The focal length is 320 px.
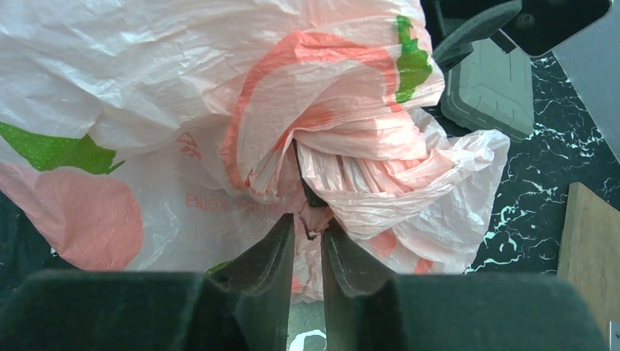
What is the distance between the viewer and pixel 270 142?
104 mm

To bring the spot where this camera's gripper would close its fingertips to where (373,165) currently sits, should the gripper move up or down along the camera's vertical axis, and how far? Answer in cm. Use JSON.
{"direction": "up", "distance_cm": 2.4}

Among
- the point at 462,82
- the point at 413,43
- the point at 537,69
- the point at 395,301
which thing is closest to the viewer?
the point at 395,301

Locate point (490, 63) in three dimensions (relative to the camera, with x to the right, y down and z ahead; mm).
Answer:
(243, -155, 423)

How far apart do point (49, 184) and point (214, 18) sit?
0.091 metres

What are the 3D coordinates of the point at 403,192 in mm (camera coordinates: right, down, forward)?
(32, 5, 109)

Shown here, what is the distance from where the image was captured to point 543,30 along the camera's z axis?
166 millimetres

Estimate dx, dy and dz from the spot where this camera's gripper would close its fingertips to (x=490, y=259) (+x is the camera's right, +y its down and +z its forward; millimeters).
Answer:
(210, 74, 215)

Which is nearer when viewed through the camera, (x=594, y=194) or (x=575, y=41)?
(x=594, y=194)

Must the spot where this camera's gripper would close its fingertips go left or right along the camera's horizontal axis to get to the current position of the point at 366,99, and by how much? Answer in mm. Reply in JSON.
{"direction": "right", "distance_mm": 20}

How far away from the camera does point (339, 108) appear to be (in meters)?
0.106

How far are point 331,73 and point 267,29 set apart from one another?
0.025 metres

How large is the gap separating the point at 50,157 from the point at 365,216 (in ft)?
0.366

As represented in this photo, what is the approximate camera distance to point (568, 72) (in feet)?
1.845

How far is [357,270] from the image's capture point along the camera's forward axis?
8.2 cm

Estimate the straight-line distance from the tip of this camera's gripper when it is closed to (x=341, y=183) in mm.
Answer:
43

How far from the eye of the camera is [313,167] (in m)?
0.112

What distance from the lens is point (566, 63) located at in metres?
0.564

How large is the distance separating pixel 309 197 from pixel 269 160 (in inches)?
0.79

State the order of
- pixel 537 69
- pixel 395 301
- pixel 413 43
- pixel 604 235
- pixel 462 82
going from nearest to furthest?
pixel 395 301, pixel 413 43, pixel 462 82, pixel 604 235, pixel 537 69

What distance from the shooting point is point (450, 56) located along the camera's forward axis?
0.153 m

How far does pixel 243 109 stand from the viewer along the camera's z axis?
0.101m

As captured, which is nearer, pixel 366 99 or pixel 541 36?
pixel 366 99

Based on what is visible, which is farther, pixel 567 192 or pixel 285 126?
pixel 567 192

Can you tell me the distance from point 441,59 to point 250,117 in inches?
3.97

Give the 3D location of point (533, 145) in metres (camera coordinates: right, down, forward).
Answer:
(0.329, -0.050, 0.464)

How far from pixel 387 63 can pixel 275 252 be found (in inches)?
2.64
